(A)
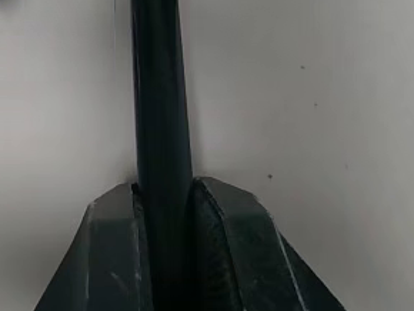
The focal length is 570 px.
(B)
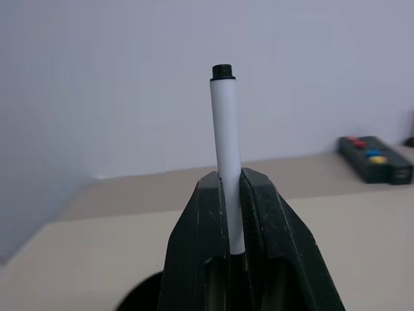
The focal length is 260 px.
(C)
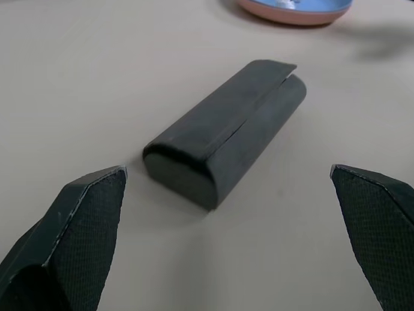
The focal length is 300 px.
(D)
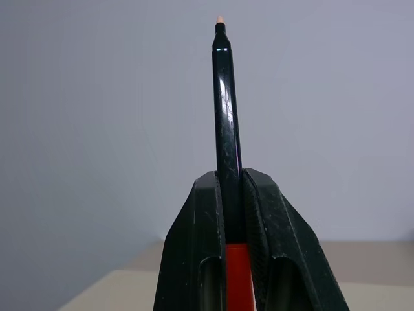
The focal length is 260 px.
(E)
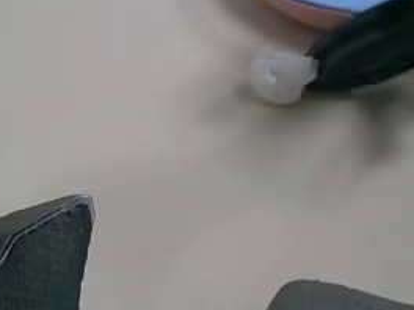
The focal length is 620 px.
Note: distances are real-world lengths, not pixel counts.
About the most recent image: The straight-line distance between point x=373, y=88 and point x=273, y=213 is 101 mm.
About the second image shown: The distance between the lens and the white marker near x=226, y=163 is 94 mm.
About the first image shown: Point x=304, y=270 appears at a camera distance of 73 mm.
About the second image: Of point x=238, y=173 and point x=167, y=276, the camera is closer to point x=167, y=276.
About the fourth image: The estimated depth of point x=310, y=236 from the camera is 63 mm.
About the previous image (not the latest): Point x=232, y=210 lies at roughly 89 mm from the camera.
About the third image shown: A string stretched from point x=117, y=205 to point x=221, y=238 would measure 91 mm.
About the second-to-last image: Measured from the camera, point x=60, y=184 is 791 mm away.
